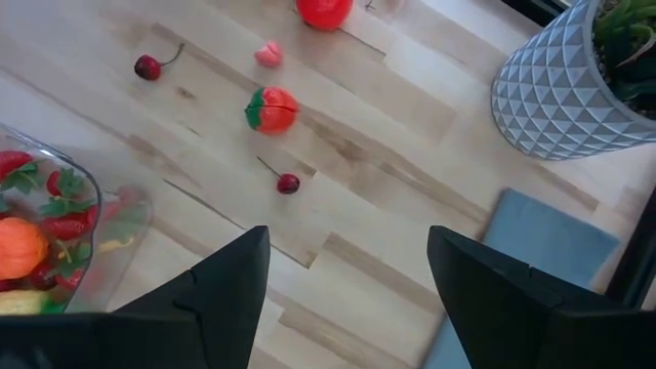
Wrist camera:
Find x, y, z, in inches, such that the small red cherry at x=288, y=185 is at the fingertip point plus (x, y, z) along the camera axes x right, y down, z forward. (-1.8, -0.7, 8.3)
